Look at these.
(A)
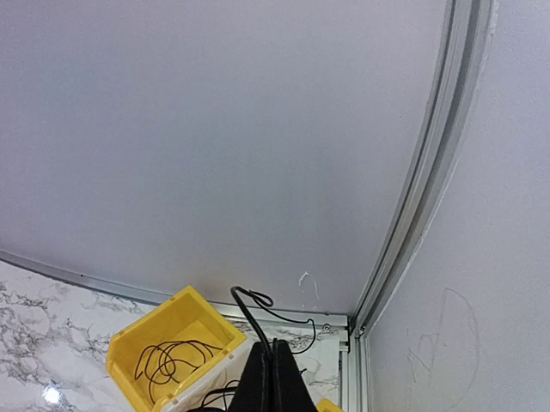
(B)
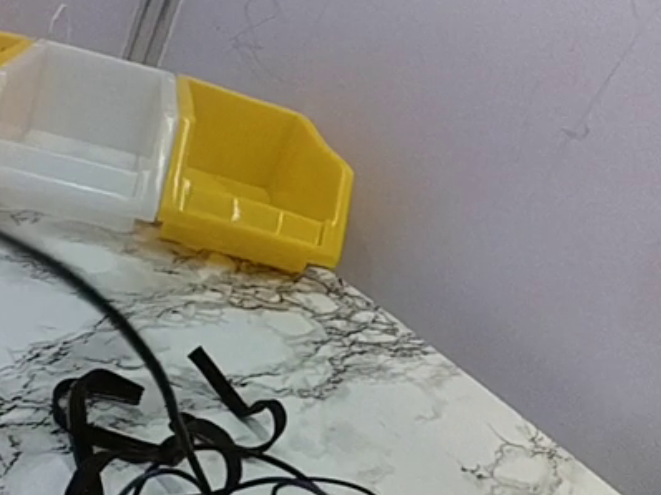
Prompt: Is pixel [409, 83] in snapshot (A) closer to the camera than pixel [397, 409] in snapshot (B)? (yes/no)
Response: yes

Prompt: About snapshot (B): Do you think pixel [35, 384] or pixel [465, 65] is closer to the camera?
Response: pixel [35, 384]

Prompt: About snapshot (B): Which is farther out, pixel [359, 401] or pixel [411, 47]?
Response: pixel [411, 47]

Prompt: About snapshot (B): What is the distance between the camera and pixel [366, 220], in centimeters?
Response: approximately 46.6 centimeters

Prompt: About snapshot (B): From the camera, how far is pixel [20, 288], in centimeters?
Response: approximately 24.8 centimeters

